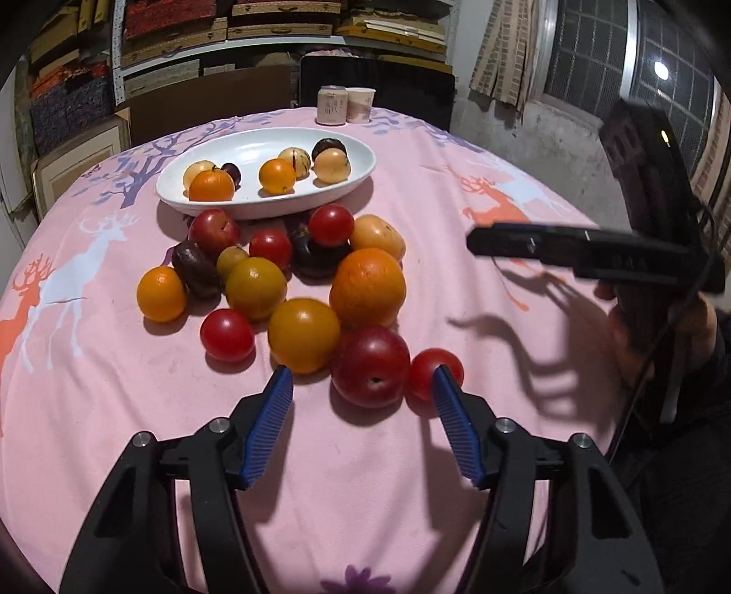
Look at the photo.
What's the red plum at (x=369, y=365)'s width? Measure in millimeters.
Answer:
34 mm
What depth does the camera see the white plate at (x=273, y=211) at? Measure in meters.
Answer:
0.217 m
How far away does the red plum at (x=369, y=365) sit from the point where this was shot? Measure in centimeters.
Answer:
11.8 cm
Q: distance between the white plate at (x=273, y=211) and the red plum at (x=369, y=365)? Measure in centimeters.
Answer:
16.1 cm
